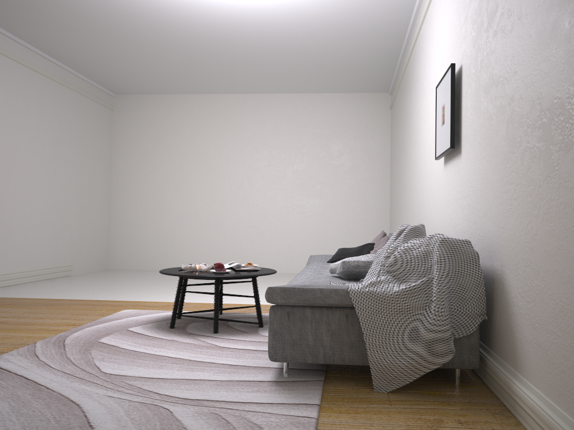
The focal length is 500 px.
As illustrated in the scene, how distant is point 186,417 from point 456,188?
7.57 feet

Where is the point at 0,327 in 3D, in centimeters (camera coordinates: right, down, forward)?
(-234, 86, 379)

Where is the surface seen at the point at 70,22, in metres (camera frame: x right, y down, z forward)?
(-2.81, -2.30, 5.91)

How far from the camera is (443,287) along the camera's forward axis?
2396 millimetres

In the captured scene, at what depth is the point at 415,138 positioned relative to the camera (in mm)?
5566

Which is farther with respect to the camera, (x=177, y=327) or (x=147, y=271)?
(x=147, y=271)

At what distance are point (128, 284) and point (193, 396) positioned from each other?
16.1 ft

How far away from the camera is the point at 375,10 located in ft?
17.9

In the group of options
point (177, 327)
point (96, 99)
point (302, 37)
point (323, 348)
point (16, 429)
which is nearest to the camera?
point (16, 429)

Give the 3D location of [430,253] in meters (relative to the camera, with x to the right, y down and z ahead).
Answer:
(0.63, 0.20, 2.53)

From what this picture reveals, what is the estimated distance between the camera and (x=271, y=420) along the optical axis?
6.63 feet

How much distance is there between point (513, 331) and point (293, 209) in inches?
265

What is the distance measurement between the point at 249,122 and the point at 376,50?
3.03 metres

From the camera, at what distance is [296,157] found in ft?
29.0

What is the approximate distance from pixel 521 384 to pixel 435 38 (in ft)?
10.4

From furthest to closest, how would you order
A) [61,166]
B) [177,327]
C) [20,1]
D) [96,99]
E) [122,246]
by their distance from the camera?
[122,246] → [96,99] → [61,166] → [20,1] → [177,327]

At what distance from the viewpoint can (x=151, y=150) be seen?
29.7 ft

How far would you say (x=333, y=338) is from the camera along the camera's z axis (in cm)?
254

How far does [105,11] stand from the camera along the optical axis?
5589 mm

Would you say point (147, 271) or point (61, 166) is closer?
point (61, 166)

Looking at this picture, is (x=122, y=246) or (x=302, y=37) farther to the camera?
(x=122, y=246)

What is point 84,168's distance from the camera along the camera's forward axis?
26.8ft

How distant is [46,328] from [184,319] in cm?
103
